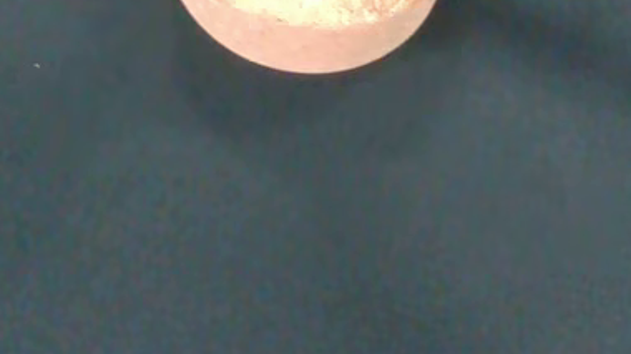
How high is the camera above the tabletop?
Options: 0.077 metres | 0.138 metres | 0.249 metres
0.249 metres

